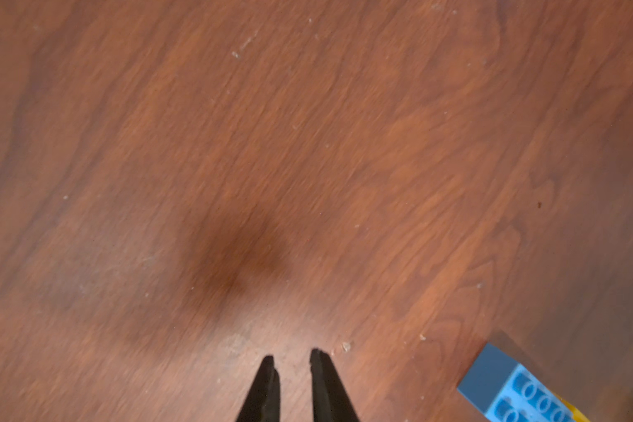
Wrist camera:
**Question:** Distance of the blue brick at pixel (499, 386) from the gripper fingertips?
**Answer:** Around 4.8in

